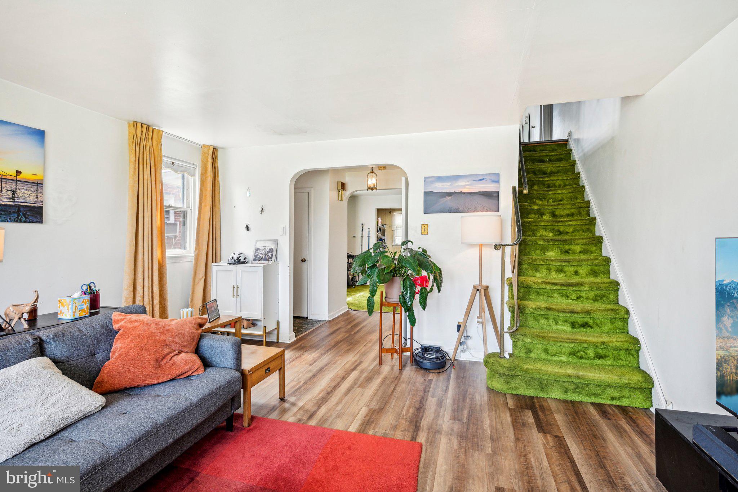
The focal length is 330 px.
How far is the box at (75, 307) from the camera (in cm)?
205.1
